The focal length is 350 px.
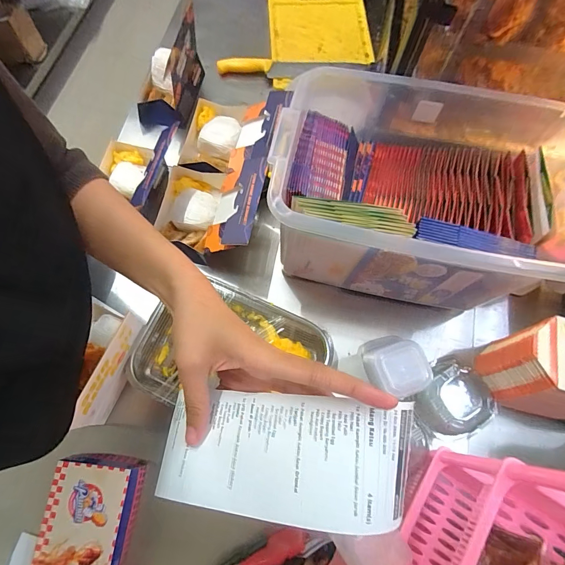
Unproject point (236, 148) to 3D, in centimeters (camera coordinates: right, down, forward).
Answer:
(-9.2, -25.6, 68.3)

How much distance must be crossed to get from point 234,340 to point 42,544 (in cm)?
48.9

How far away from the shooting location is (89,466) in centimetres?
48.0

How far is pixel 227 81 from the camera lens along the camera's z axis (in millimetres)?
839

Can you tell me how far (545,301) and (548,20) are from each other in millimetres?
497

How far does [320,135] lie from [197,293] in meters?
0.405

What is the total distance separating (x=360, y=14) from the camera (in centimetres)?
94.5

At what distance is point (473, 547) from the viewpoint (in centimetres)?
37.1

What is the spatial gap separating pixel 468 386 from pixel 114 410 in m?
0.586

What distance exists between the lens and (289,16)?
0.928 m

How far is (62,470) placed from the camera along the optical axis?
0.471 metres

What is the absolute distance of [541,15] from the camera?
0.489m

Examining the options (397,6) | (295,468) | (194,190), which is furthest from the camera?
(397,6)

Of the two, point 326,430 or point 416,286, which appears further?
point 416,286

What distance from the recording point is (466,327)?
0.646 m

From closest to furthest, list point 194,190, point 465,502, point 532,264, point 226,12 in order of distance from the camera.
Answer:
point 532,264 → point 465,502 → point 194,190 → point 226,12

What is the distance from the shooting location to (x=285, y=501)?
0.686 ft

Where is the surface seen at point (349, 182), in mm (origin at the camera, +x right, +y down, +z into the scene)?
(106, -163, 592)

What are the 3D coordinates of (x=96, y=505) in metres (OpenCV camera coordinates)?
(-0.269, 0.321, 0.462)

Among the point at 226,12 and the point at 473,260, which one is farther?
the point at 226,12

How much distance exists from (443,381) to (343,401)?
1.368 feet

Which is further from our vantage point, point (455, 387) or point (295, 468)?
point (455, 387)

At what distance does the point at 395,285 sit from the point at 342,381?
40.1 cm
